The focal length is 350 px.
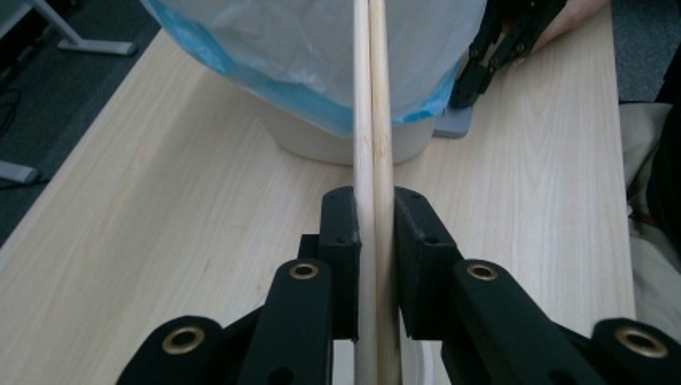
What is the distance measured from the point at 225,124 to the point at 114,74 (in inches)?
63.16

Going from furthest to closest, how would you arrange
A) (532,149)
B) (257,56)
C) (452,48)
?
(532,149), (452,48), (257,56)

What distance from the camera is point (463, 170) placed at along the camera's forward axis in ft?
1.07

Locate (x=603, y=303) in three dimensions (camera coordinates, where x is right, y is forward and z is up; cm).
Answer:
(19.2, 25.3, -8.2)

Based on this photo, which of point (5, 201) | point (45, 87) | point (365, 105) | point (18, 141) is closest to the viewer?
point (365, 105)

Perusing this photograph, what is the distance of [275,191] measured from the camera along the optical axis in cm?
35.4

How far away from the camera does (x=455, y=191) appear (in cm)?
31.7

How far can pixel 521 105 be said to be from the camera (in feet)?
1.14

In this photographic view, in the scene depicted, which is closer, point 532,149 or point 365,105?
point 365,105

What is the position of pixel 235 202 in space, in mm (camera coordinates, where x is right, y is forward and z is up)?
(-107, 356, -10)

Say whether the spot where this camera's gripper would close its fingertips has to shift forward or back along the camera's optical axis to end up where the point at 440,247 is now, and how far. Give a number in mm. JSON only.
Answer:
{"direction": "back", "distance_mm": 39}

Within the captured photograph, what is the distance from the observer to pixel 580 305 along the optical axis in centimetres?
25.5

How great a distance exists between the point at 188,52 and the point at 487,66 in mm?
253

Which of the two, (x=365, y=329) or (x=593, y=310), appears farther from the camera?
(x=593, y=310)

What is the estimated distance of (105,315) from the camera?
12.76 inches

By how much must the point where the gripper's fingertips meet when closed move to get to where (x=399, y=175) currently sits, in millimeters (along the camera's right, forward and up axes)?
(47, 223, 24)

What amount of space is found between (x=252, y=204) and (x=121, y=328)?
162 mm

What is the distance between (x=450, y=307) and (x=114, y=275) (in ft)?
1.21

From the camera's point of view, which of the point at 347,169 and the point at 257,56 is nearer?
the point at 257,56

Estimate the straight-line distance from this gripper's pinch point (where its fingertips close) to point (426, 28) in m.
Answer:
0.15

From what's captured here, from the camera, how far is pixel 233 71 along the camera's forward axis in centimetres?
22.3

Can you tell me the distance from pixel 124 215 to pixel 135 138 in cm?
10.9

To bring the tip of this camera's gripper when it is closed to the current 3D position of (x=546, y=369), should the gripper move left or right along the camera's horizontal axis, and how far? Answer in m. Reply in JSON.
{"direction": "right", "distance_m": 0.019}

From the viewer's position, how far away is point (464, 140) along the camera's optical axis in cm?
34.1

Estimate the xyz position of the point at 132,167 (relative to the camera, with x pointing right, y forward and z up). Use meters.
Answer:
(-0.245, 0.409, 0.030)

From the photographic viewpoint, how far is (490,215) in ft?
0.99

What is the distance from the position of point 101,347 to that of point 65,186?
0.705 ft
